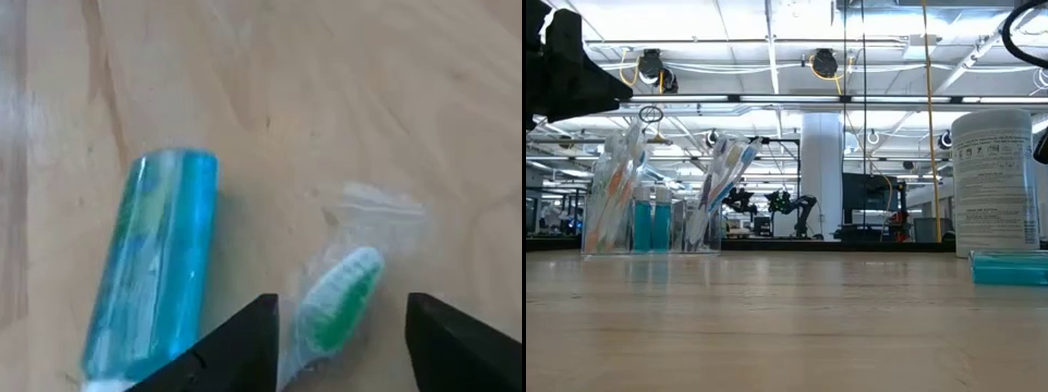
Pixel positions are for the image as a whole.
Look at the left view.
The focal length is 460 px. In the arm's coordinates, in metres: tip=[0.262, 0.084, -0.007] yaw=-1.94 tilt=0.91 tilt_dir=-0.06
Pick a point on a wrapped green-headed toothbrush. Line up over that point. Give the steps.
Wrapped green-headed toothbrush: at (338, 301)
Going straight down, the gripper lands at: (344, 311)
Offset right in the image ≈ -0.001 m
Offset up in the image ≈ 0.002 m
Image right, in the arm's axes = (cos(yaw), sin(yaw)) = (cos(-1.94), sin(-1.94)) = (-0.361, -0.933)
Image up, in the arm's axes = (-sin(yaw), cos(yaw)) = (0.933, -0.361)
Move = offset right × image right + offset up × image up = -0.001 × (-0.361, -0.933) + 0.002 × (0.933, -0.361) = (0.002, 0.000) m
Goal = tip + move = (0.262, 0.084) + (0.002, 0.000) = (0.264, 0.084) m
Length of the move = √(0.002² + 0.000²) = 0.002 m
Lined up before the move (within 0.02 m)? 0.002 < 0.02, so yes
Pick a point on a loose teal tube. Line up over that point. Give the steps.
Loose teal tube: at (153, 265)
Going straight down, the gripper lands at: (344, 311)
Offset right in the image ≈ -0.047 m
Offset up in the image ≈ 0.013 m
Image right, in the arm's axes = (cos(yaw), sin(yaw)) = (cos(-1.94), sin(-1.94)) = (-0.361, -0.933)
Image up, in the arm's axes = (-sin(yaw), cos(yaw)) = (0.933, -0.361)
Move = offset right × image right + offset up × image up = -0.047 × (-0.361, -0.933) + 0.013 × (0.933, -0.361) = (0.029, 0.039) m
Goal = tip + move = (0.262, 0.084) + (0.029, 0.039) = (0.291, 0.123) m
Length of the move = √(0.029² + 0.039²) = 0.049 m
Lined up before the move (within 0.02 m)? 0.049 ≥ 0.02, so no
